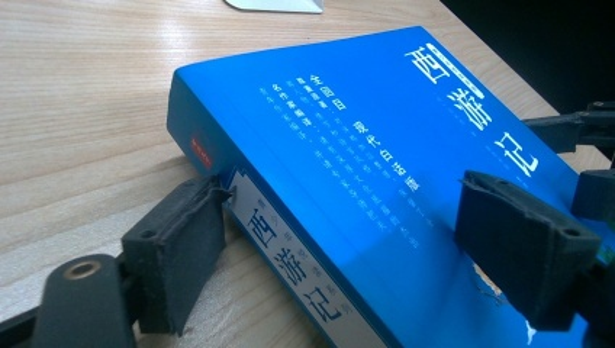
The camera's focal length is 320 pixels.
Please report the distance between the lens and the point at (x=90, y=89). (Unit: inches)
4.9 in.
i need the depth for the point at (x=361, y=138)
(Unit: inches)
Somewhere near 4.3 in.
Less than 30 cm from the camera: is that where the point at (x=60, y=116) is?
Yes
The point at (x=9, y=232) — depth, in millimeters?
It's roughly 88 mm from the lens.
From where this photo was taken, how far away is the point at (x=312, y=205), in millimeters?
About 85 mm from the camera.
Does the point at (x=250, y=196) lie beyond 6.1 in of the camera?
No
